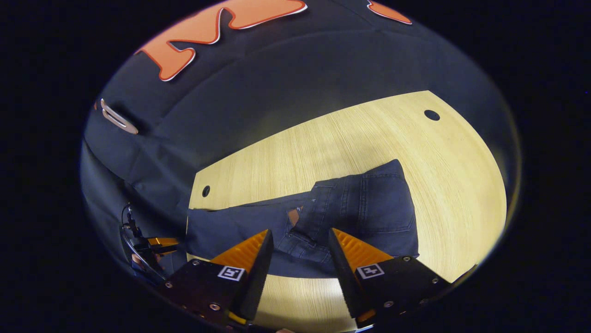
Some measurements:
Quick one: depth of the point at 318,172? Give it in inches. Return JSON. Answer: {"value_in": 14.5}
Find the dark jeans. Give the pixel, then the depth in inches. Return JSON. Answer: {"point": [364, 208], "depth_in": 9.0}
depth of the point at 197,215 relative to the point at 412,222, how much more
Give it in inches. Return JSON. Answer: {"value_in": 10.8}
